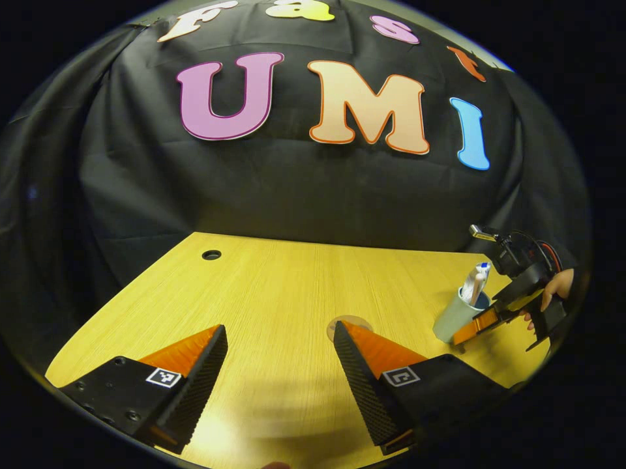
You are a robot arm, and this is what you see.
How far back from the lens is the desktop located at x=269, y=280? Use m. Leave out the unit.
0.436
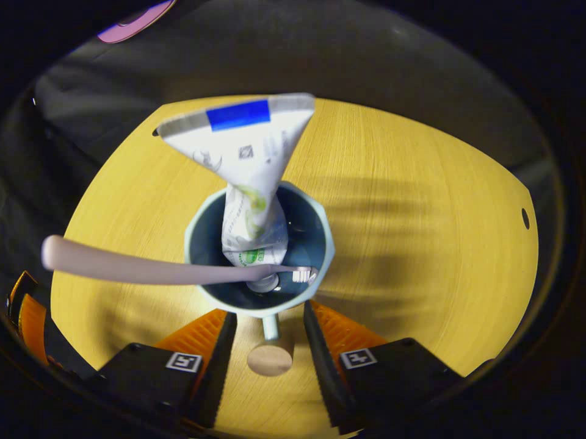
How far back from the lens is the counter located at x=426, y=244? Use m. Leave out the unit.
0.201
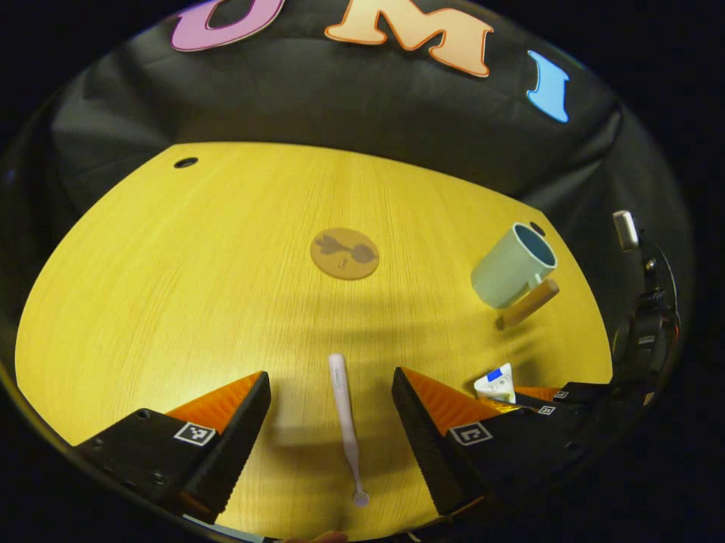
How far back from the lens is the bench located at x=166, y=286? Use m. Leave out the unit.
0.194
